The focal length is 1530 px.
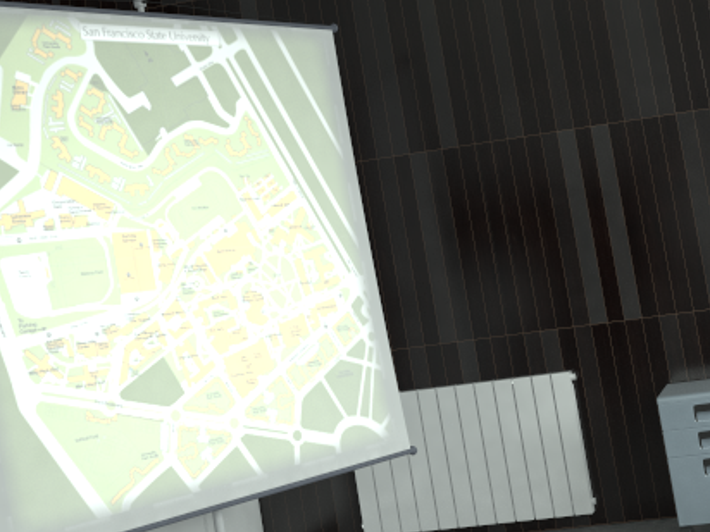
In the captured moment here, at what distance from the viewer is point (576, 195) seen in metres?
6.77

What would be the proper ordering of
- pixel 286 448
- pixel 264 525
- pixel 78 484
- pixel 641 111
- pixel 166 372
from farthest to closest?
pixel 264 525, pixel 641 111, pixel 286 448, pixel 166 372, pixel 78 484

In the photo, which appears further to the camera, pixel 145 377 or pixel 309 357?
pixel 309 357

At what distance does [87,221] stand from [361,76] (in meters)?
2.13

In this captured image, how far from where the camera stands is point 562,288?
6803 millimetres

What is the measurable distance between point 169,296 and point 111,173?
0.48m

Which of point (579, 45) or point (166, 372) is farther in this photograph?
point (579, 45)

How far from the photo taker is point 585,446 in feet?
22.3

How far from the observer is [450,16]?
6.92 meters

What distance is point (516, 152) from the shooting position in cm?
684

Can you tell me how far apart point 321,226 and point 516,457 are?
4.83ft

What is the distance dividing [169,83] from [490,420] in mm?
2213

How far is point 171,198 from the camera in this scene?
18.3 feet

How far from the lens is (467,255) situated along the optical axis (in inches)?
272

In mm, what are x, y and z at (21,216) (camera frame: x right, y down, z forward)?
(-1074, -166, 5065)

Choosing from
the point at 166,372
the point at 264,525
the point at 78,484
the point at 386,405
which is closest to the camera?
the point at 78,484

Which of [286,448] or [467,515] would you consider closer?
[286,448]

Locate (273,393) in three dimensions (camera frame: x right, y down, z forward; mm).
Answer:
(-300, 472, 5793)

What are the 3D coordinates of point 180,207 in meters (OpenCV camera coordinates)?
(-0.63, -0.21, 5.59)

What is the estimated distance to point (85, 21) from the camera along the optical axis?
5.39 meters

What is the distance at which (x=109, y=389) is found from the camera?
206 inches

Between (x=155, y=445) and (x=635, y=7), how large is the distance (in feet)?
9.62

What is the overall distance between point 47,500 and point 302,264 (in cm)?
149
